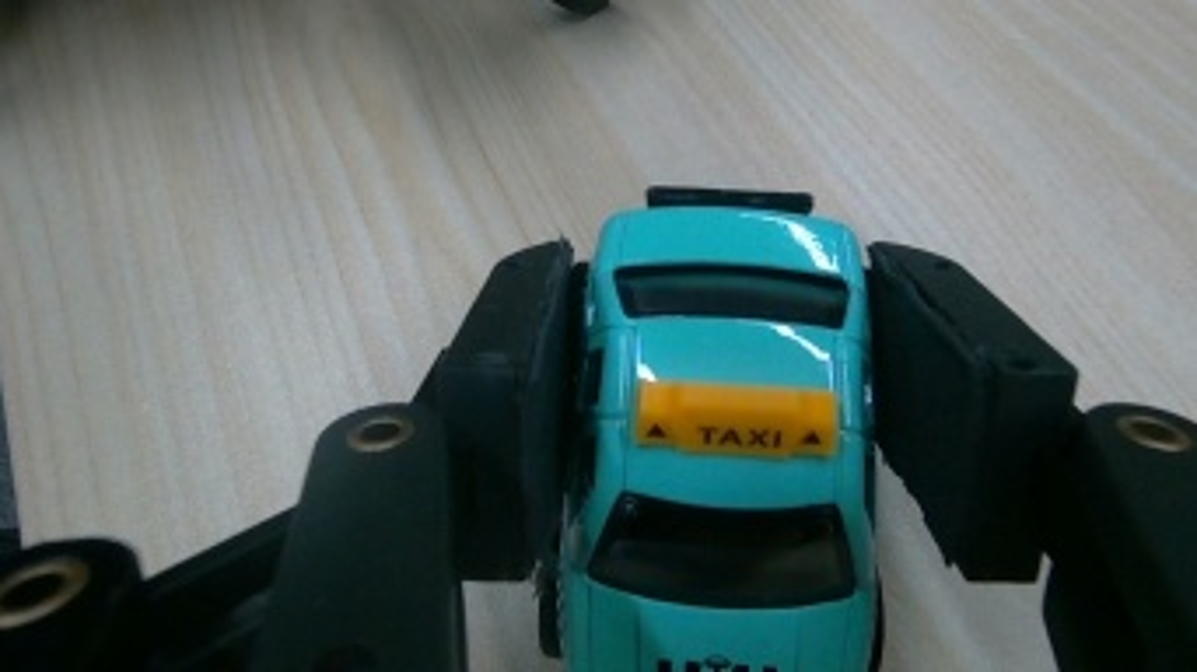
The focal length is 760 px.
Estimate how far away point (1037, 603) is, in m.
0.103
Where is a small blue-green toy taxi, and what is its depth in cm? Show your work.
Position in the image: (722, 428)
Endpoints: (579, 430), (869, 430)
Size in the image = 869 − 579 = 290 px
Actual size ≈ 2.7 cm
Distance = focal length × actual size ÷ size in the image = 760 × 2.7 ÷ 290 = 7.1 cm
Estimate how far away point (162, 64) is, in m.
0.151
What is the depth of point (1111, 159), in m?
0.138
